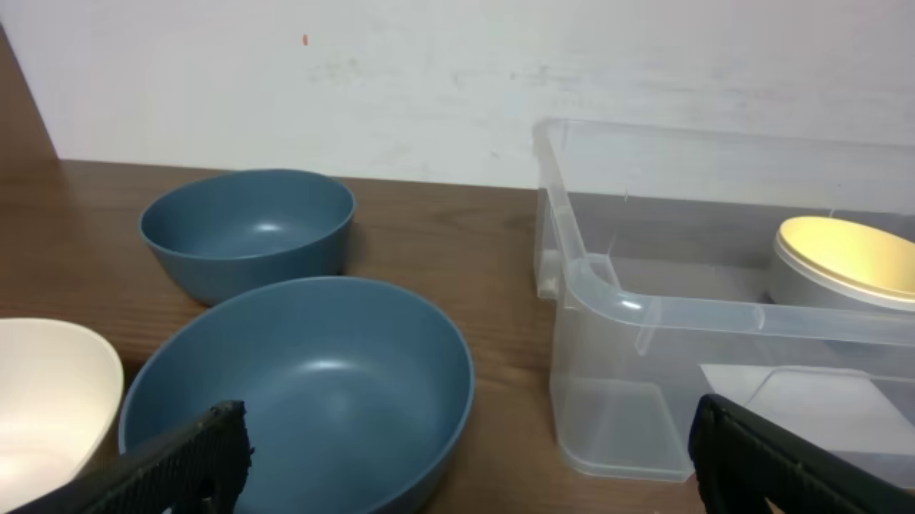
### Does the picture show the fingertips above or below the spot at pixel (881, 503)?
The fingertips appear above the spot at pixel (881, 503) in the picture.

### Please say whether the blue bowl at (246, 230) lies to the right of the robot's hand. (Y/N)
N

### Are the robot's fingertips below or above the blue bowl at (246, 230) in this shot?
In the shot, the robot's fingertips are below the blue bowl at (246, 230).

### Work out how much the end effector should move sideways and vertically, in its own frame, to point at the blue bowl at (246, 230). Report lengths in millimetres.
Shift 214 millimetres to the left and 106 millimetres down.

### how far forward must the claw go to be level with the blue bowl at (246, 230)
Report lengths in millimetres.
The blue bowl at (246, 230) is 354 millimetres ahead.

